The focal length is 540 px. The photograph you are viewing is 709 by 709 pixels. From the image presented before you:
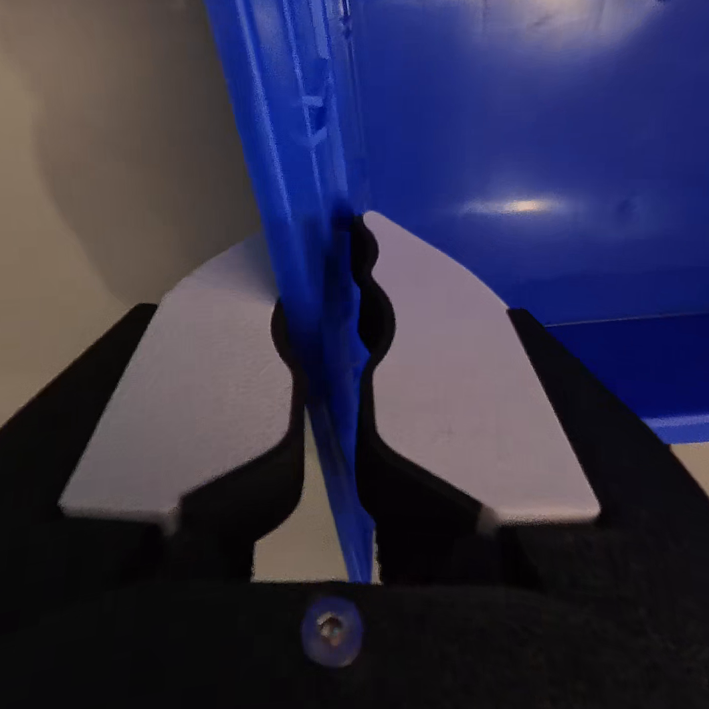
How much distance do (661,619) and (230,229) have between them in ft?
0.573

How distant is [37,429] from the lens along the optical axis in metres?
0.074

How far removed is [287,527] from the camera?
345 mm

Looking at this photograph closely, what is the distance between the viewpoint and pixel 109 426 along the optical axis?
7.5 centimetres

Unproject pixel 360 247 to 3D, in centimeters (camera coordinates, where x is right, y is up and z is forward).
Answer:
(0.1, 2.5, 11.6)

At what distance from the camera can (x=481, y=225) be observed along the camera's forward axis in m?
0.197

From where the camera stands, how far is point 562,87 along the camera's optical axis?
163 mm

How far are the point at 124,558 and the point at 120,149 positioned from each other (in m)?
0.157

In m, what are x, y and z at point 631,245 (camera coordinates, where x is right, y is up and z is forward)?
(0.106, 0.045, 0.206)

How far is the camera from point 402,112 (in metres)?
0.166

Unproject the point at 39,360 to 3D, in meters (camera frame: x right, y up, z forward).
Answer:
(-0.145, 0.001, 0.247)

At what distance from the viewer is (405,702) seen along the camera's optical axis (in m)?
0.052

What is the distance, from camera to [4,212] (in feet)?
0.631

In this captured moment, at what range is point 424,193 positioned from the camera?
0.188 meters
